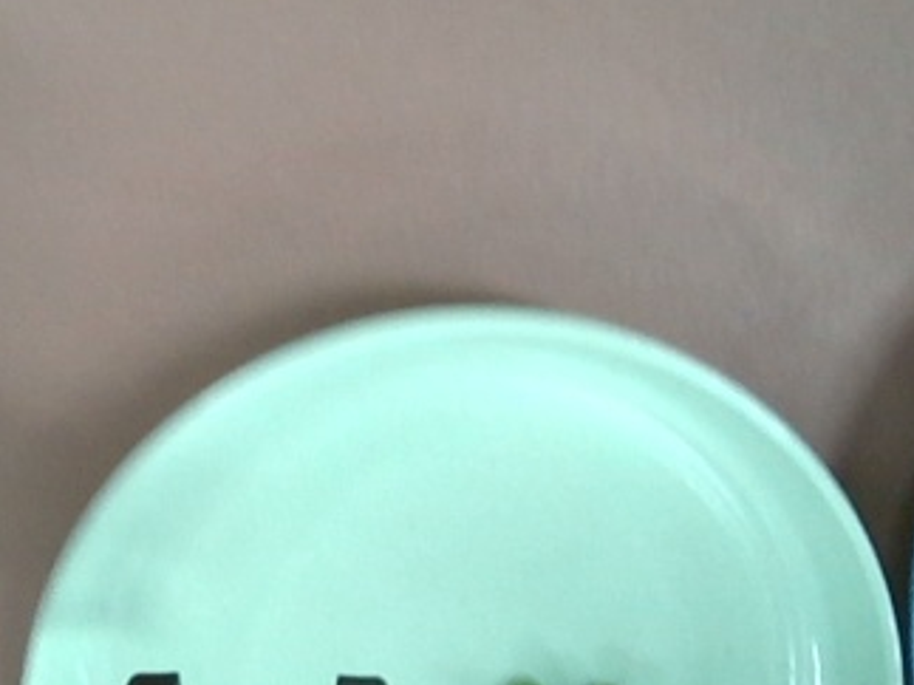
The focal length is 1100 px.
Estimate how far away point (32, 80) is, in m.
0.240
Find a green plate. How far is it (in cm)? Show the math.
Position in the image: (457, 502)
Opposite edges: (94, 505), (897, 673)
Apparent size = √((897 − 94)² + (673 − 505)²) = 820 px
Real size ≈ 18.3 cm
Distance from the camera = focal length × real size ÷ apparent size = 1100 × 18.3 ÷ 820 = 24.5 cm
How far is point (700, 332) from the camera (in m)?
0.256
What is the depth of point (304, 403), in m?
0.243
